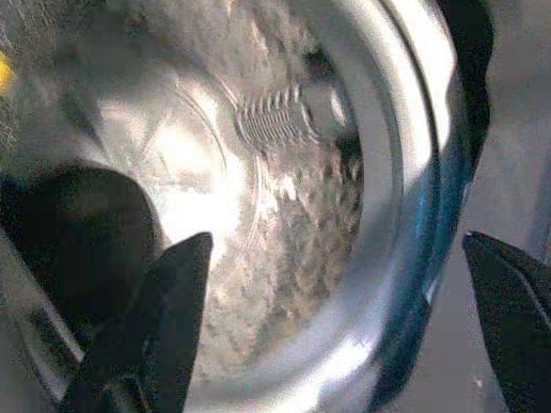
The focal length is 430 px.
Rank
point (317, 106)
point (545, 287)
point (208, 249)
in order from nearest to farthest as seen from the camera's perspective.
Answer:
point (545, 287) → point (208, 249) → point (317, 106)

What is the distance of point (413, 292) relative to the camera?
390 millimetres

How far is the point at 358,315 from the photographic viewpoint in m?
0.398

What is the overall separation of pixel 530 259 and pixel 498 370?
26 mm

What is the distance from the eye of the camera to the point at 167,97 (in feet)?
1.975

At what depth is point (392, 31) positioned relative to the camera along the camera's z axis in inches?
14.14

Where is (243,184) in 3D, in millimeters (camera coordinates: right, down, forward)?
(-46, -34, 642)

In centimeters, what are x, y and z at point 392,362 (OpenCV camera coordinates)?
(9.8, 13.1, 36.2)

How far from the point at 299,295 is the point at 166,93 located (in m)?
0.329

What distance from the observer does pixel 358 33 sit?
367 mm

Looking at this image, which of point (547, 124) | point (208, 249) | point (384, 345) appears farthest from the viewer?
point (384, 345)

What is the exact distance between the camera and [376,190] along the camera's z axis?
1.358 feet

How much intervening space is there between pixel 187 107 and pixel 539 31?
0.444 meters

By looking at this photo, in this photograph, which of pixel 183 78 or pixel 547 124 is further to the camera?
pixel 183 78

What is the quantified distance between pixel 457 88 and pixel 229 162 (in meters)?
0.358

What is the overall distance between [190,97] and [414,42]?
348mm

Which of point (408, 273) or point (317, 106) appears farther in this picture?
point (317, 106)

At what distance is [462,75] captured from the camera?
1.299 feet

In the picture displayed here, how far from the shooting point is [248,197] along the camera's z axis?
2.105ft

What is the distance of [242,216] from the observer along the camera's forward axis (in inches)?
25.10

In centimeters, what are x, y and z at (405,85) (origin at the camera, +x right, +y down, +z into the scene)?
(11.5, -10.7, 37.2)

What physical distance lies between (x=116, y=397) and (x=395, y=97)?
360 millimetres

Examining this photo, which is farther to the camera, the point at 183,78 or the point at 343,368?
the point at 183,78
